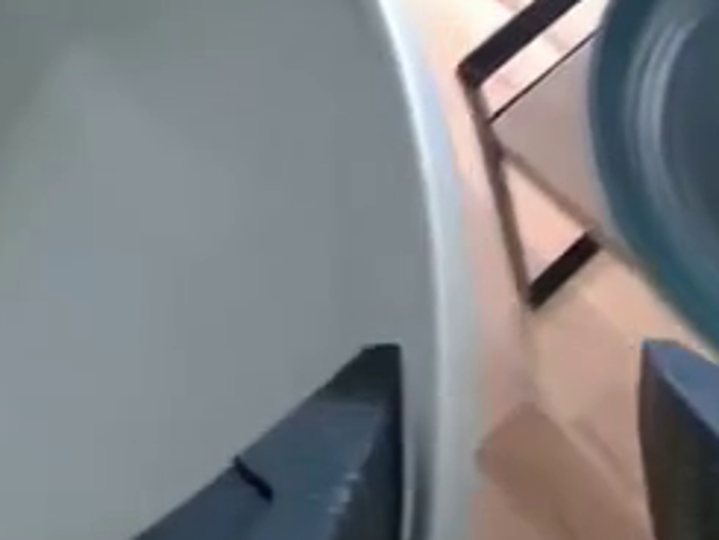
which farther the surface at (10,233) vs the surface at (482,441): the surface at (482,441)
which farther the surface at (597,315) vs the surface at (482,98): the surface at (597,315)
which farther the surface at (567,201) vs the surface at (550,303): the surface at (550,303)
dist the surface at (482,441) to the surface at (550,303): 7.2 cm
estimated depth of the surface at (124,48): 17.6 cm
